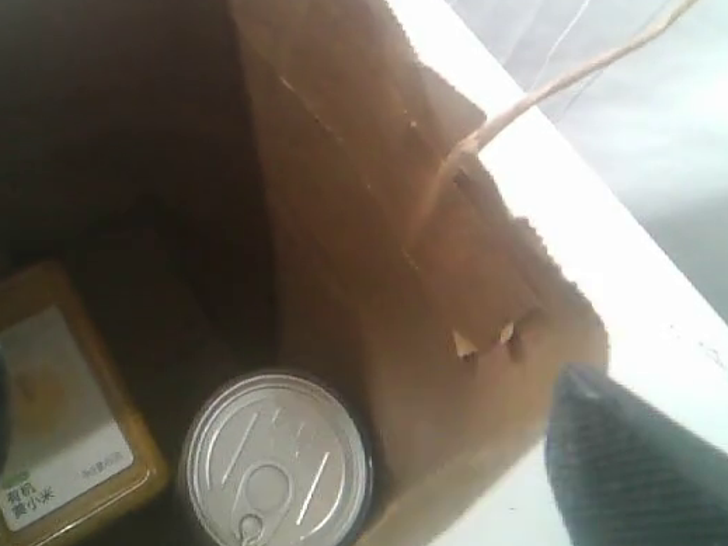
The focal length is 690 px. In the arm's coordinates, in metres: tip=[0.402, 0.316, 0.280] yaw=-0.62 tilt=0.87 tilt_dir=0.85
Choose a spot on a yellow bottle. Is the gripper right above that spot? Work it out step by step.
Yellow bottle: pixel (94, 466)
Where the gripper would land: (207, 538)
Error right in the picture ≈ -0.051 m
Error up in the picture ≈ 0.020 m
Picture right, in the arm's axes = (cos(yaw), sin(yaw)) = (cos(-0.62), sin(-0.62)) = (0.814, -0.581)
Picture up, in the arm's axes = (-sin(yaw), cos(yaw)) = (0.581, 0.814)
Move = error right × picture right + error up × picture up = -0.051 × (0.814, -0.581) + 0.020 × (0.581, 0.814) = (-0.030, 0.046) m
New position = tip + move = (0.402, 0.316) + (-0.030, 0.046) = (0.372, 0.362) m
Length of the move = √((-0.030)² + 0.046²) = 0.055 m
Lined up (within 0.02 m)? 0.055 ≥ 0.02, so no
